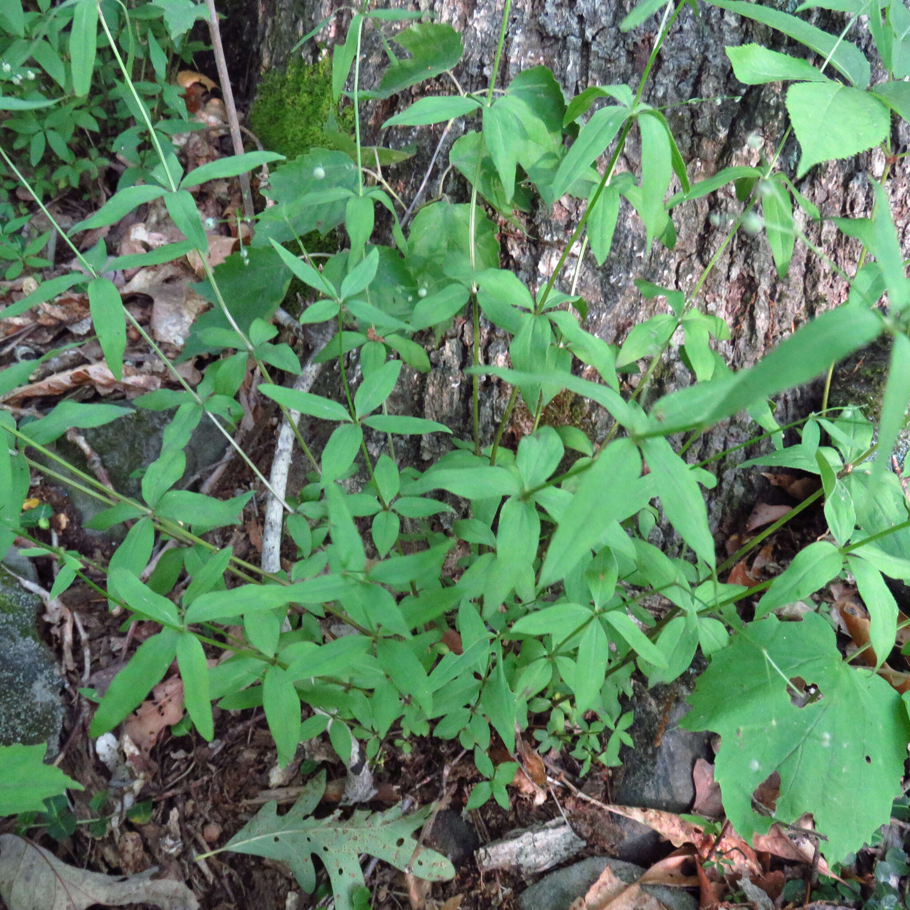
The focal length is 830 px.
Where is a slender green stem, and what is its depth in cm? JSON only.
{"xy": [503, 423], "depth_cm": 38.7}
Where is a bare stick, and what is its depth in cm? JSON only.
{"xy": [282, 468], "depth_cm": 51.0}
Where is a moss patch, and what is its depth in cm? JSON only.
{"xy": [296, 107], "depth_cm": 54.6}
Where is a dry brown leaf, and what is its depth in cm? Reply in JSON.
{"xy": [156, 714], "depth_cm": 50.3}
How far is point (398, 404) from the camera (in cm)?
49.0
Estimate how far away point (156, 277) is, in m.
0.621
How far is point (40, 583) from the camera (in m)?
0.518
